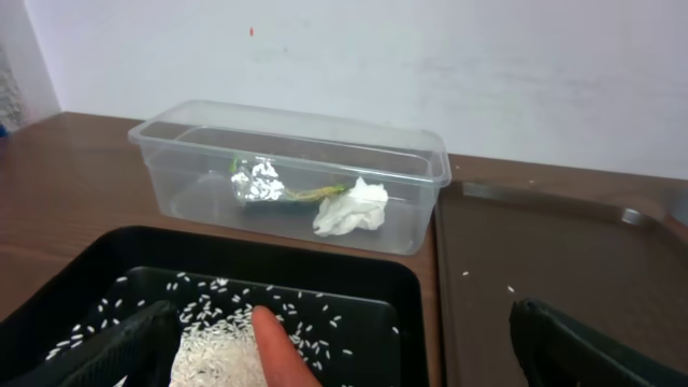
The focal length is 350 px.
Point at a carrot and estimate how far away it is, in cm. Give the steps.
Location: (285, 369)
Edges: (262, 364), (292, 344)
Span in the image = √((292 − 262)² + (364 − 344)²) = 36 px
True span ≈ 2.3 cm
Depth = focal length × true span ÷ span in the image = 350 × 2.3 ÷ 36 = 22.4 cm
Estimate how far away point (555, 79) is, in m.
0.55
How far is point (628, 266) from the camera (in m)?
0.39
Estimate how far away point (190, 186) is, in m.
0.36
